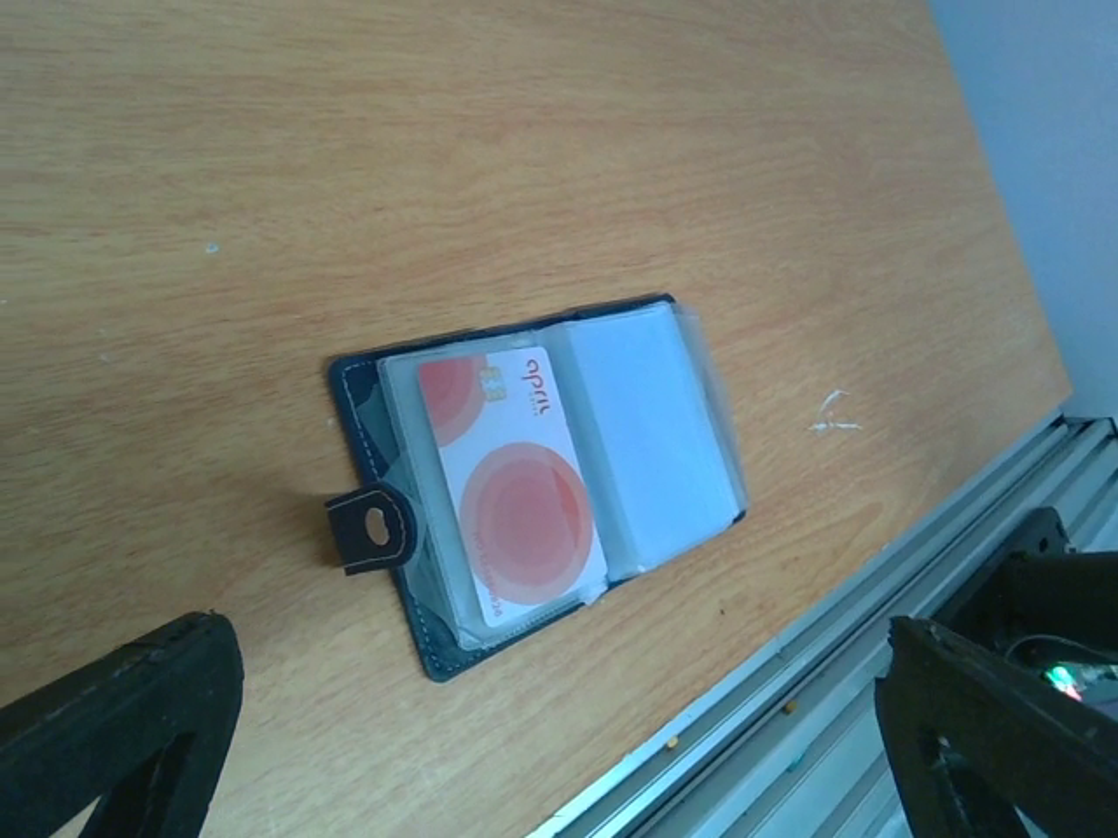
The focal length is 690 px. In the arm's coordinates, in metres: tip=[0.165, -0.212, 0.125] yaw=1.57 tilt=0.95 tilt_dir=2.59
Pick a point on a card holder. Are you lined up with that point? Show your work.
Card holder: pixel (545, 458)
Going straight down, the gripper lands at: (301, 642)
Gap right in the picture ≈ 0.072 m
Gap up in the picture ≈ 0.061 m
Picture right, in the arm's axes = (cos(yaw), sin(yaw)) = (cos(1.57), sin(1.57)) = (0.001, 1.000)
Picture up, in the arm's axes = (-sin(yaw), cos(yaw)) = (-1.000, 0.001)
Move = gap right · picture right + gap up · picture up = 0.072 · (0.001, 1.000) + 0.061 · (-1.000, 0.001) = (-0.061, 0.072) m
Goal = tip + move = (0.165, -0.212) + (-0.061, 0.072) = (0.104, -0.140) m
Distance to move = √((-0.061)² + 0.072²) = 0.094 m
Lined up (within 0.02 m)? 0.094 ≥ 0.02, so no
